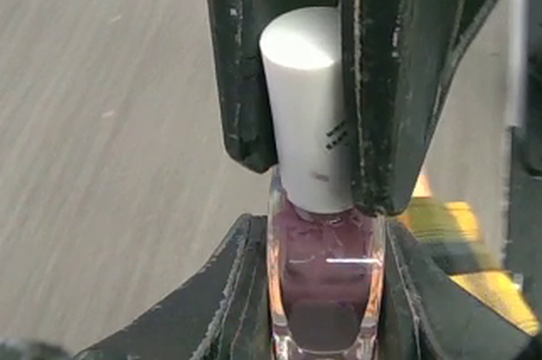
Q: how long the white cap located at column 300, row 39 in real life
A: roughly 3.3cm
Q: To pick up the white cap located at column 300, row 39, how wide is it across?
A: roughly 1.0cm
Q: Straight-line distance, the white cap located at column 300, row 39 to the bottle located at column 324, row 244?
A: roughly 3.5cm
